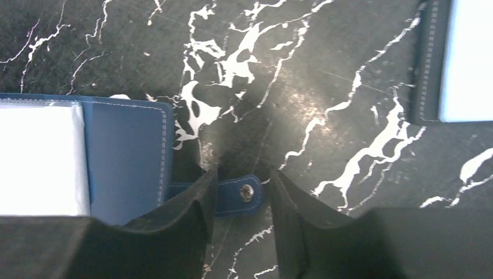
[request] For alignment with the blue wallet near <129, 128>, is a rightward move of the end effector required? Answer in JSON.
[reply] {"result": false}
[request] Give the horizontal offset in the image from the fingertips to the small metal stud near <247, 192>. (Unit: inches) Answer in JSON. Count right as positive.
[reply] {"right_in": 0.3}
[request] How far forward along the approach axis does the blue wallet near <129, 128> sit relative to the gripper's fingertips, in inches? Answer in JSON.
[reply] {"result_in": 0.7}
